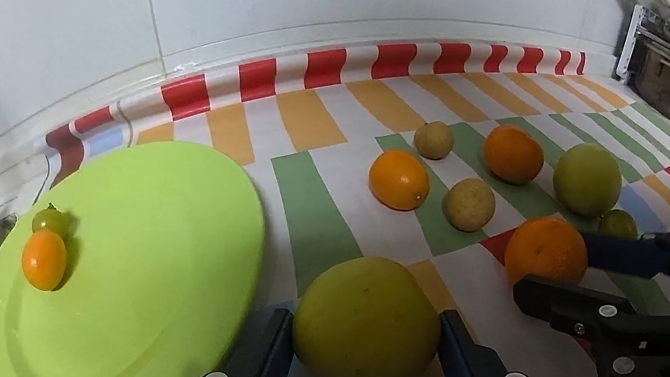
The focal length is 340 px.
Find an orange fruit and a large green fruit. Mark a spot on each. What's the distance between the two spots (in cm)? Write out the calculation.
Orange fruit: at (397, 177), depth ~ 17.9 cm
Large green fruit: at (364, 322), depth ~ 9.3 cm
Difference in the image plane ~ 5.8 cm
Depth difference = 17.9 - 9.3 = 8.6 cm
Total distance = sqrt(difference in the image plane**2 + depth difference**2) = sqrt(5.8**2 + 8.6**2) = 10.4 cm
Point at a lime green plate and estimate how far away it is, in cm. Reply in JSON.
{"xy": [151, 300], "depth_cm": 13.9}
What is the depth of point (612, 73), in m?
0.468
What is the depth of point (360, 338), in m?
0.092
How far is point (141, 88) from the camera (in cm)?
24.0
